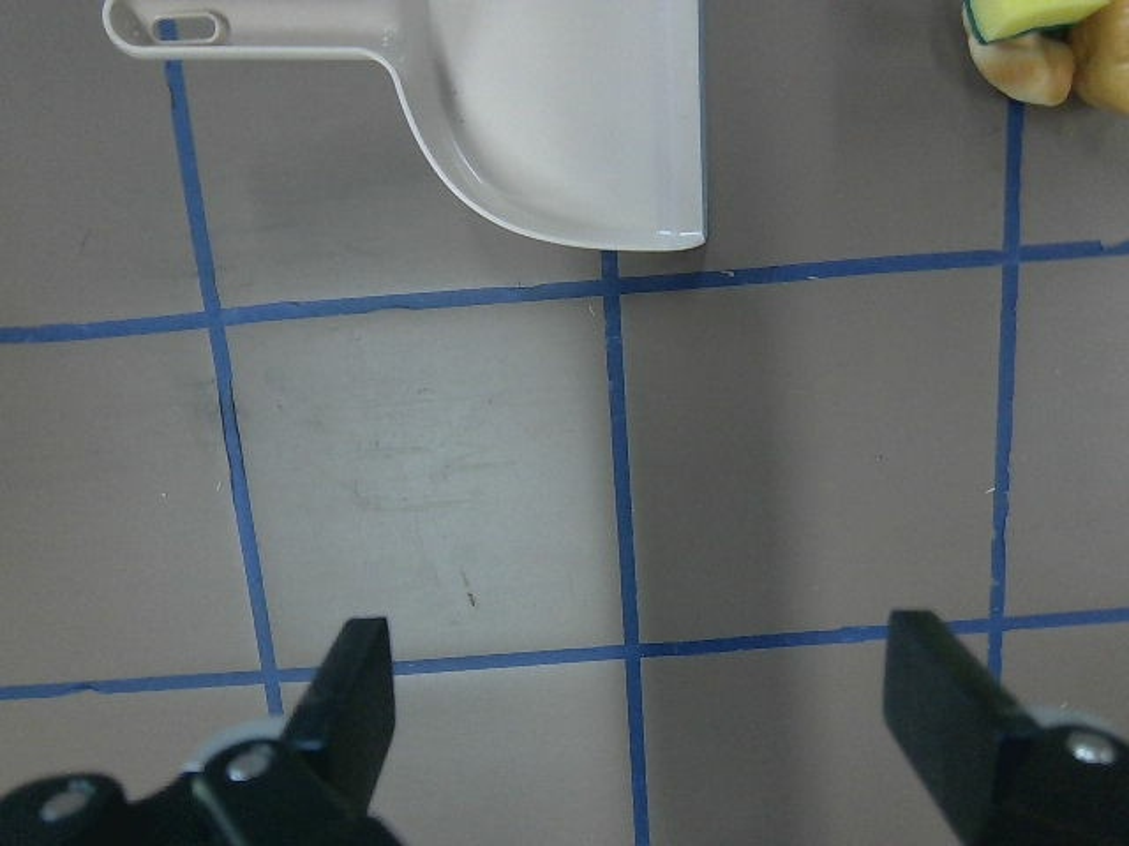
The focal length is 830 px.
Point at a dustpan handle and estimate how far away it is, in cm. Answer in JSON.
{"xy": [131, 30], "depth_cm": 38.1}
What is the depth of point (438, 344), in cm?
50.5
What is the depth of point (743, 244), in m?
0.493
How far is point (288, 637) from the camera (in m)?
0.543
